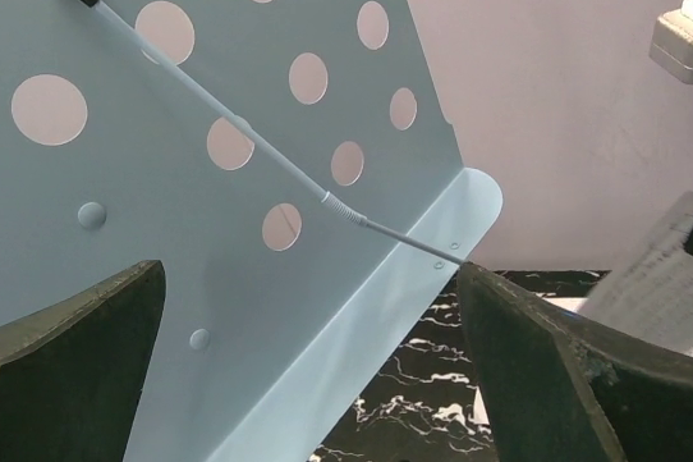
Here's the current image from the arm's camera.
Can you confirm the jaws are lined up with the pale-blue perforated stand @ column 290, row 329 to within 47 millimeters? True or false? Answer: False.
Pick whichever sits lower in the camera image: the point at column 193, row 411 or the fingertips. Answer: The point at column 193, row 411.
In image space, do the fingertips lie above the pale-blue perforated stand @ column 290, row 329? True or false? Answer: True.
